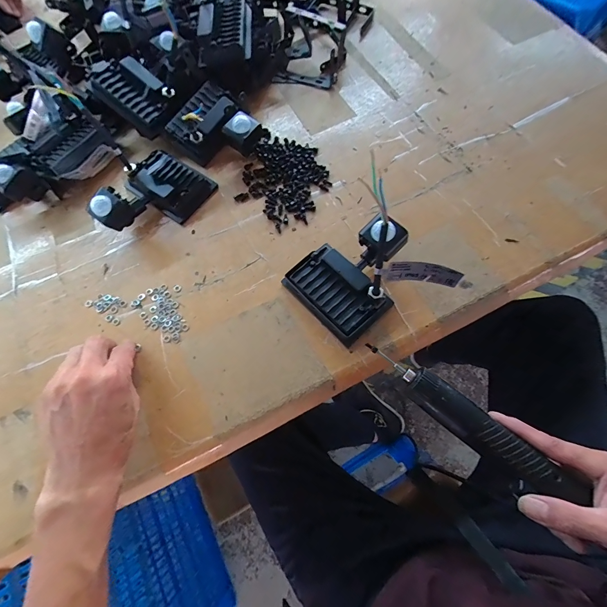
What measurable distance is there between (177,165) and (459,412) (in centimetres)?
44.2

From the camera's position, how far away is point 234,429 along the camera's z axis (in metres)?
0.328

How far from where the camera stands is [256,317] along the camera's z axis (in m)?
0.369

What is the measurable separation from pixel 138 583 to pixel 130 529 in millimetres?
93

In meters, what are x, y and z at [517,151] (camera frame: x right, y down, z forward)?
(0.290, -0.206, 0.440)

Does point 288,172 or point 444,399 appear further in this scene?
point 288,172

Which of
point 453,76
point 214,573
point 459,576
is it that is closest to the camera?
point 459,576

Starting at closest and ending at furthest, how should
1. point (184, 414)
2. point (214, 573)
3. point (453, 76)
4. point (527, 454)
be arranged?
1. point (527, 454)
2. point (184, 414)
3. point (453, 76)
4. point (214, 573)

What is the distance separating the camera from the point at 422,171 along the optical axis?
422 millimetres

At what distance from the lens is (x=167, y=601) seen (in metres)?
0.686

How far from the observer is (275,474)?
485 millimetres

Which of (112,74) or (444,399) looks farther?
(112,74)

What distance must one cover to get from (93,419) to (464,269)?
40.0 cm

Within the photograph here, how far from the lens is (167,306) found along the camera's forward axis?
0.380 m

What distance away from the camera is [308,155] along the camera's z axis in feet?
1.440

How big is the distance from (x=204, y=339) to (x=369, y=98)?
0.411 meters

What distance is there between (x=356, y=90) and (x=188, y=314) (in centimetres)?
40.3

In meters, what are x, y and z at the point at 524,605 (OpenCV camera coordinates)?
(0.211, 0.289, 0.309)

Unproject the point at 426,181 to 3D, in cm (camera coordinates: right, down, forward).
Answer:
(15.9, -15.7, 41.9)

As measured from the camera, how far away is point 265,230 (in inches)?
16.09

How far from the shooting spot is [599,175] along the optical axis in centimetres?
54.3

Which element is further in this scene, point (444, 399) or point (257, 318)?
point (257, 318)

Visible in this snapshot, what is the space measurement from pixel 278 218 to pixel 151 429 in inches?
11.00
